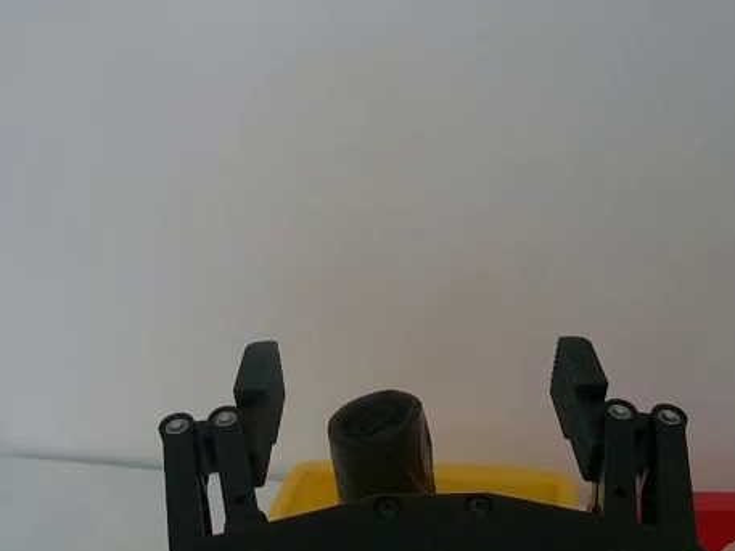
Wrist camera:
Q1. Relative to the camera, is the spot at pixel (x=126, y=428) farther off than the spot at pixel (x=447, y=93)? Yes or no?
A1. Yes

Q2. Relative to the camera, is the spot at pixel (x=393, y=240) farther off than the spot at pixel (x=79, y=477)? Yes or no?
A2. No

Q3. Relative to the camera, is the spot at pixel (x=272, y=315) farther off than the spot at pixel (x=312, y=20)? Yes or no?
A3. Yes

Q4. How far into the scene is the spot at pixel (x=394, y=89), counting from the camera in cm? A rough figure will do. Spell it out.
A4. Thirty-seven centimetres

